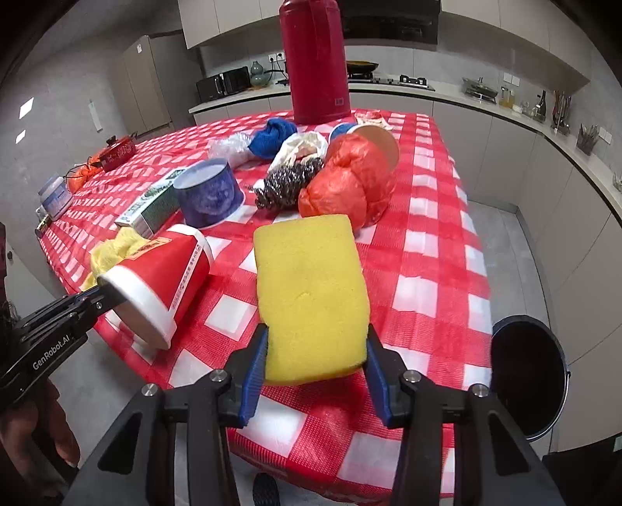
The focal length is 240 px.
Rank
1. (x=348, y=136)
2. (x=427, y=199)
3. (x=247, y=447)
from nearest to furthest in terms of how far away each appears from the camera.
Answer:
(x=247, y=447)
(x=348, y=136)
(x=427, y=199)

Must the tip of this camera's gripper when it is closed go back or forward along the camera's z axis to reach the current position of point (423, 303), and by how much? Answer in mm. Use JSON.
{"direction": "forward", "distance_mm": 23}

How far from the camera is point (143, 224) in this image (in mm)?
231

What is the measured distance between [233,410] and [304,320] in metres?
0.057

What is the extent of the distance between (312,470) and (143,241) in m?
0.240

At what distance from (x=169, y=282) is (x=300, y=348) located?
100 millimetres

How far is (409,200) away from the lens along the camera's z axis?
230 mm

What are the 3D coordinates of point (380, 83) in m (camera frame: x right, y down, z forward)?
(0.455, -1.250, 1.217)

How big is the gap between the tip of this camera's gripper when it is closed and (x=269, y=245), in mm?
58

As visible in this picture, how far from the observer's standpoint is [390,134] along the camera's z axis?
22.5 cm

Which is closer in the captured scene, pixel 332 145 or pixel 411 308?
pixel 411 308

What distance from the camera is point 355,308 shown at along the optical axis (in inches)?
4.45

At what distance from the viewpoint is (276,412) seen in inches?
4.67

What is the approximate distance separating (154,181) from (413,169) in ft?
1.520

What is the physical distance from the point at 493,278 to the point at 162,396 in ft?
5.020

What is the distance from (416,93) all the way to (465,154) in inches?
21.89

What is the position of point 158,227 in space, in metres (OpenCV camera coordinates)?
(-0.197, -0.052, 0.255)

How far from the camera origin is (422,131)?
0.380 metres

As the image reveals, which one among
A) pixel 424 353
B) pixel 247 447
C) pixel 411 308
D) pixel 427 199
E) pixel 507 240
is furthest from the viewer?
pixel 507 240

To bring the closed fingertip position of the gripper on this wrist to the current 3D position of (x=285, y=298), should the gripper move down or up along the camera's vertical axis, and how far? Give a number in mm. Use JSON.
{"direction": "up", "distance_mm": 21}

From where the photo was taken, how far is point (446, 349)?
12.9 cm

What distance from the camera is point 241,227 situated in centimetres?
23.2

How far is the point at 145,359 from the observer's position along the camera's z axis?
0.478 feet

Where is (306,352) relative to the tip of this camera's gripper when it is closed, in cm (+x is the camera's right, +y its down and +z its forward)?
(-0.4, 0.2, -2.5)

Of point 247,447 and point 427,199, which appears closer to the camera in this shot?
point 247,447

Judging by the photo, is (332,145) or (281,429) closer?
(281,429)

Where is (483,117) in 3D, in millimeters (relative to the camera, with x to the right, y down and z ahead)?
(1124, -997, 1037)
